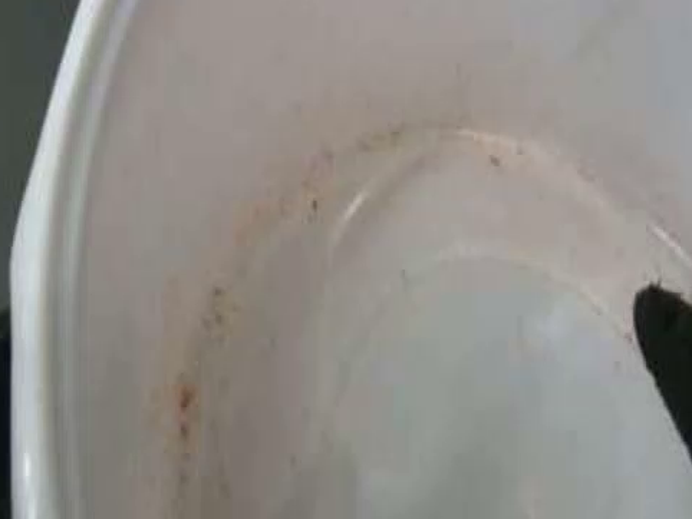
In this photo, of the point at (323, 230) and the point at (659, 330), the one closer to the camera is the point at (659, 330).
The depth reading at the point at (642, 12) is 19.7 cm.
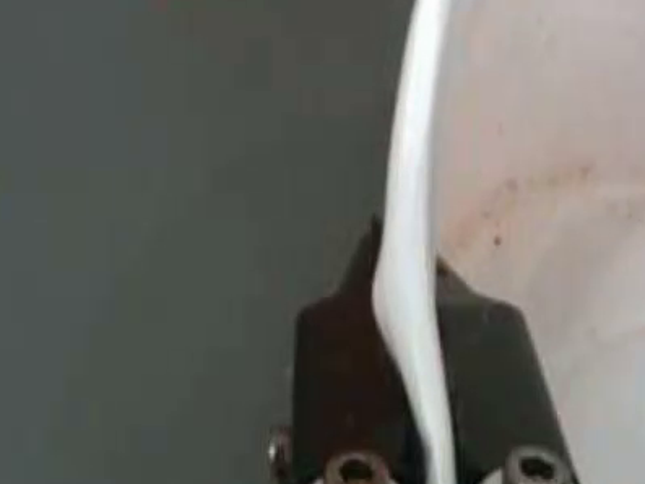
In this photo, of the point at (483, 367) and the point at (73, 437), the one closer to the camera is the point at (483, 367).
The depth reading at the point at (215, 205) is 21.2 cm.
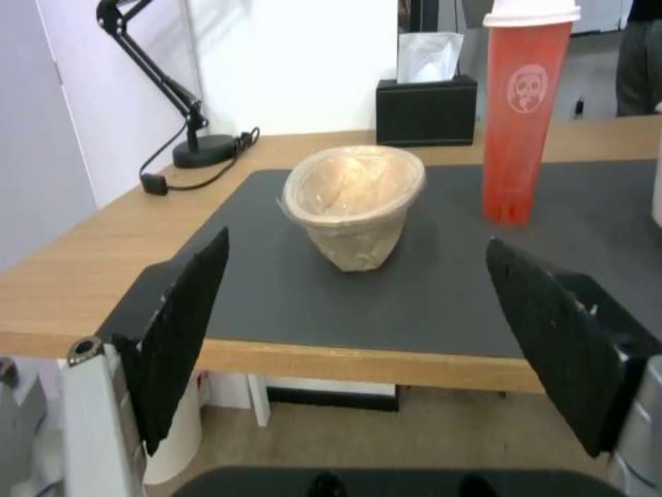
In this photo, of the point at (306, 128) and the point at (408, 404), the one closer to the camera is the point at (306, 128).
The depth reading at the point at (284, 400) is 128.0 cm.
